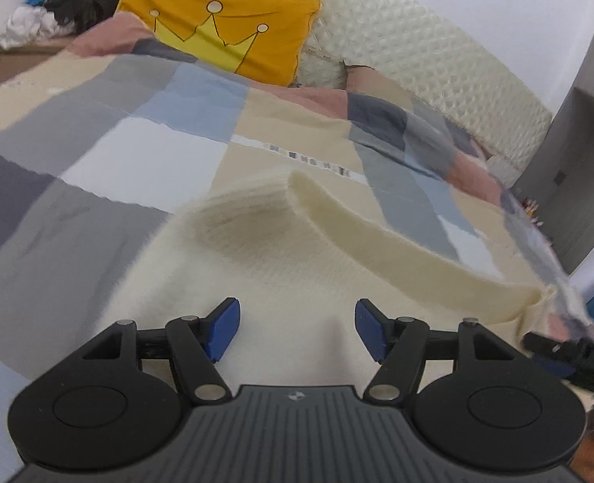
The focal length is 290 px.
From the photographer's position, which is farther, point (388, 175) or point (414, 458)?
point (388, 175)

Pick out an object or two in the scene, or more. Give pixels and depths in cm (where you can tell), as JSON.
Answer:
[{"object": "yellow crown pillow", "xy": [228, 31], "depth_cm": 68.4}, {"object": "quilted cream headboard", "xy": [436, 63], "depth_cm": 88.2}, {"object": "cream knitted sweater", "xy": [267, 264]}, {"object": "grey cabinet", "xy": [574, 185]}, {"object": "folded band", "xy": [377, 240]}, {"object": "patchwork bedspread", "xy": [101, 154], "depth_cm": 29.1}]

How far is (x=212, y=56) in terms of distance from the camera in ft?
2.227

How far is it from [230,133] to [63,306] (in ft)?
1.208

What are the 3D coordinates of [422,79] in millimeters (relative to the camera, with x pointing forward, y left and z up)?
(921, -469, 606)

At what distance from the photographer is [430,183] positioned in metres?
0.681

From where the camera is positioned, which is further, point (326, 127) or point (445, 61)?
point (445, 61)

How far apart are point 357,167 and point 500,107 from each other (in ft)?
3.220

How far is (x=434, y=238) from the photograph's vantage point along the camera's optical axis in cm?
46.2

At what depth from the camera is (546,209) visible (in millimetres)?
1317

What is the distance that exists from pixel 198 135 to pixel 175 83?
20.7cm

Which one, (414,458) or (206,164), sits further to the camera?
(206,164)

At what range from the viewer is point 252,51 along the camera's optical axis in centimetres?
71.4

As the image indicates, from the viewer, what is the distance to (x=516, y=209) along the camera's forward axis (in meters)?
0.899

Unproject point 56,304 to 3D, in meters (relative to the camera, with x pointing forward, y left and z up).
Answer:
(0.160, 0.176, -0.046)

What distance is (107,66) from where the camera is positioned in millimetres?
464

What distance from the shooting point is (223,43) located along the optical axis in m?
0.686

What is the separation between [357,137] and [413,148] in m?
0.189
